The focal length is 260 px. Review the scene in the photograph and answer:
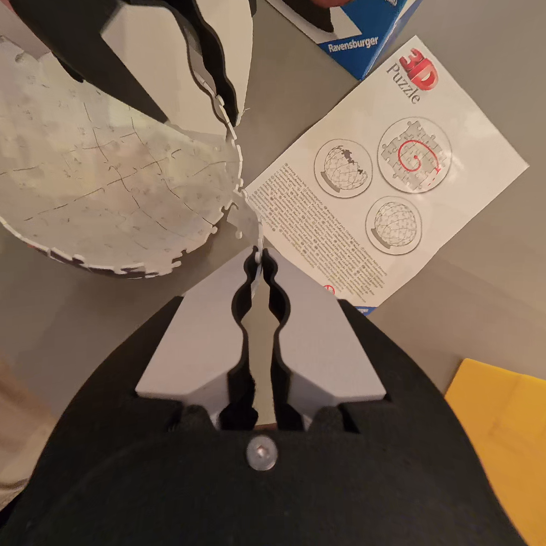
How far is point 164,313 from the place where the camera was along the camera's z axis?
0.282 ft

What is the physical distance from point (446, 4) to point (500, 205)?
6.97 inches

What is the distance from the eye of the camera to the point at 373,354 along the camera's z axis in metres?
0.075

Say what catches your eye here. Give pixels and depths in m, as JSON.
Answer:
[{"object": "yellow bin", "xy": [506, 441], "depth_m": 0.165}]

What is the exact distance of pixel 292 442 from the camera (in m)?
0.051

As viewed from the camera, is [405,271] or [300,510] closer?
[300,510]

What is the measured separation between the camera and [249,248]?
12.7 cm

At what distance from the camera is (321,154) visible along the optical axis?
0.219 meters

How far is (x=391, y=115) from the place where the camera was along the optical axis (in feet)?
0.737

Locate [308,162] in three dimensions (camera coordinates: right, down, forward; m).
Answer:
(0.028, -0.093, 0.219)

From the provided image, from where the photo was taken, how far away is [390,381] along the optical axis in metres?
0.069

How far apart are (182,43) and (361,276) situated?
189 millimetres

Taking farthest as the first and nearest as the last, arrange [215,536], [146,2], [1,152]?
[1,152] > [146,2] > [215,536]

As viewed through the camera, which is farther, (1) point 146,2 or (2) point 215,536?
(1) point 146,2

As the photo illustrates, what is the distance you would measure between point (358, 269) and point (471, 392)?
124mm

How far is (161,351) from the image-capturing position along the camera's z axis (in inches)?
2.85

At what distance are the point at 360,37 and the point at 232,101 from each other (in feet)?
0.399

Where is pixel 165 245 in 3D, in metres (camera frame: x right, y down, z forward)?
(-0.070, -0.018, 0.163)
